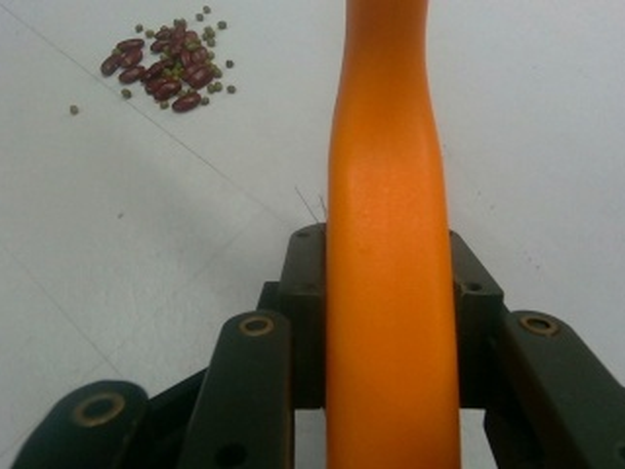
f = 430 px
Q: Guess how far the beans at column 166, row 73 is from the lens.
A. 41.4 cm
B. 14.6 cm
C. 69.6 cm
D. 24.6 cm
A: D
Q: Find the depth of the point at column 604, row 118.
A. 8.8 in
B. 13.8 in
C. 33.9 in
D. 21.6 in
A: A
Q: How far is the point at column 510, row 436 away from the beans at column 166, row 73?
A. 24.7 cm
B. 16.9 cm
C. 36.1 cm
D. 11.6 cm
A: A
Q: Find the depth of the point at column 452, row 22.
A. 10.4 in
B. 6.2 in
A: A
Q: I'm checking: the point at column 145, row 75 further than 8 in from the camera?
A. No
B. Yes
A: B
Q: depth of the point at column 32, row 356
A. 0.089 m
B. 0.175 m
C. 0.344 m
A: B
